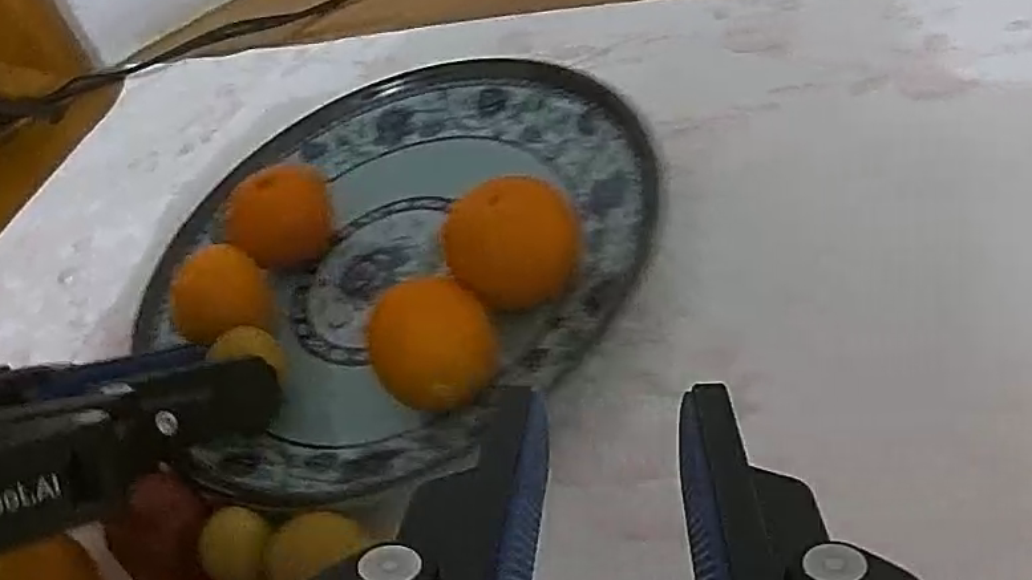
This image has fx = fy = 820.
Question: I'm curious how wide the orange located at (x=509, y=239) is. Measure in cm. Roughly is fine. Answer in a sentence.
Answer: The span of the orange located at (x=509, y=239) from edge to edge is 3 cm.

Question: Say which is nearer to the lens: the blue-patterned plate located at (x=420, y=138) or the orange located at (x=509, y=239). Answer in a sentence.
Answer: Of the blue-patterned plate located at (x=420, y=138) and the orange located at (x=509, y=239), the camera is closer to the orange.

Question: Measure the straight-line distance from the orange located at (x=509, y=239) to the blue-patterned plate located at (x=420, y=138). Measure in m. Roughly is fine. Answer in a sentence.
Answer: The Euclidean distance from the orange located at (x=509, y=239) to the blue-patterned plate located at (x=420, y=138) measures 0.11 m.

